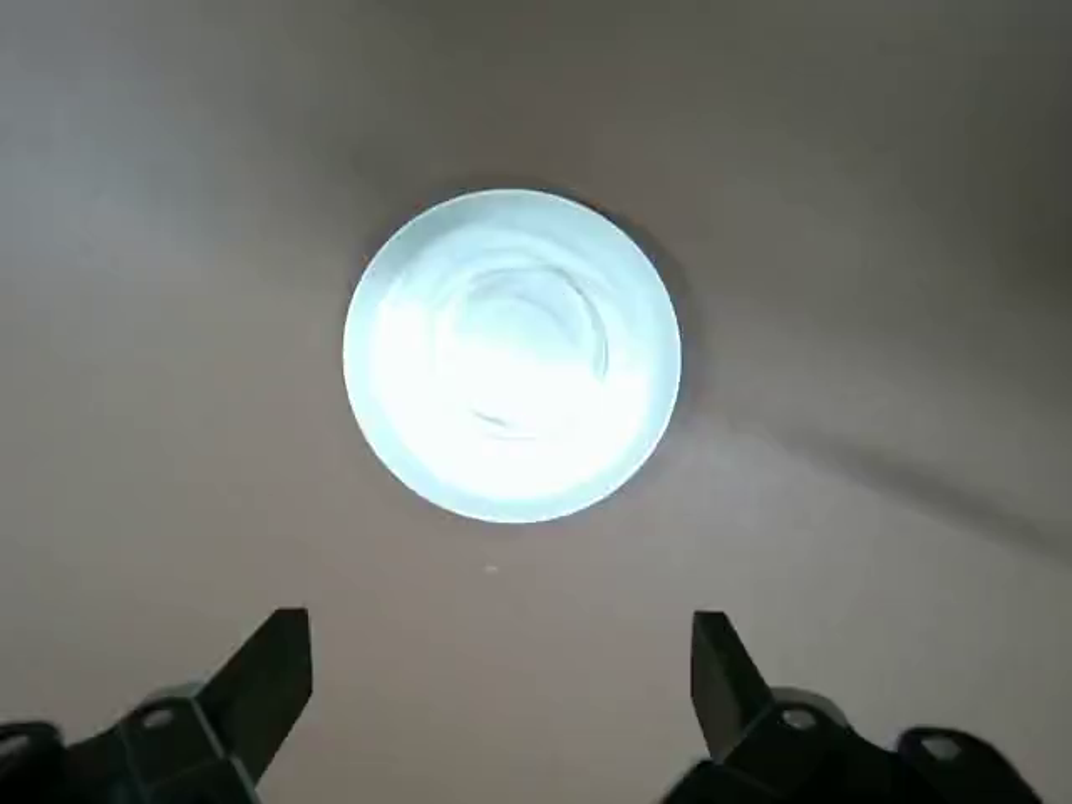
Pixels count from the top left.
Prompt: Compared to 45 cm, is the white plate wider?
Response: no

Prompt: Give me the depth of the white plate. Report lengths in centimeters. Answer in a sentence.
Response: I'd say 36.8 cm.

